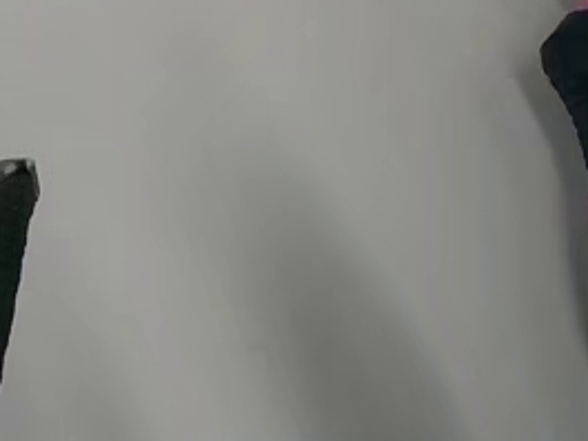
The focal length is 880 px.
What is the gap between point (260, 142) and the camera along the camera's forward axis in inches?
8.02

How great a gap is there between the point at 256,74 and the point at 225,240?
41mm

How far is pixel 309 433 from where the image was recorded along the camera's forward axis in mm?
186

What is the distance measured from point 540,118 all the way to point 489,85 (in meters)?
0.014

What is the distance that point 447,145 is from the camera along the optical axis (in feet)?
0.652

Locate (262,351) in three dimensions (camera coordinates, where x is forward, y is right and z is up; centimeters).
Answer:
(19.1, -0.7, -2.7)

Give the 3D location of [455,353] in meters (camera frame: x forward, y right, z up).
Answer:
(0.187, 0.033, -0.027)

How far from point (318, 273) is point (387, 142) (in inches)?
1.32

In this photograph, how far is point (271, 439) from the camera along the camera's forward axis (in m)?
0.186

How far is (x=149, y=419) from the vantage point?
0.190 metres

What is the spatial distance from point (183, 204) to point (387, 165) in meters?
0.047

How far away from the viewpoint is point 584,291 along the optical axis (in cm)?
18.6

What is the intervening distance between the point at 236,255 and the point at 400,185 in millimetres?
40

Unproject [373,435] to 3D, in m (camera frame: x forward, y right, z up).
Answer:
(0.185, 0.016, -0.043)

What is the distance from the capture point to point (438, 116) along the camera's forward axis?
20.1 centimetres

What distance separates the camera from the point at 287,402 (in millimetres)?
188

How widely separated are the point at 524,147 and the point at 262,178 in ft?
0.193

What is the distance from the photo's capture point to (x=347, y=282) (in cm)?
19.3
